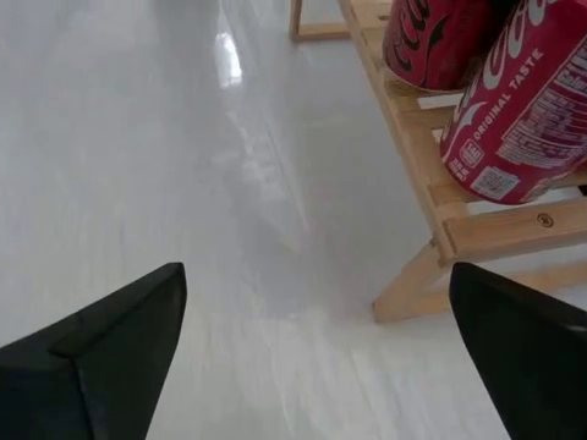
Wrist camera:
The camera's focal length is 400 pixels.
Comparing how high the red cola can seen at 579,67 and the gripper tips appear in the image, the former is higher.
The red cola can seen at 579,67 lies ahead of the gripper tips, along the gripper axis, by 0.054 m.
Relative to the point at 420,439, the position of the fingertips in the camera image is higher.
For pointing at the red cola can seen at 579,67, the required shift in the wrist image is up.
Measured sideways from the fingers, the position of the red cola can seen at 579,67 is 0.094 m to the right.
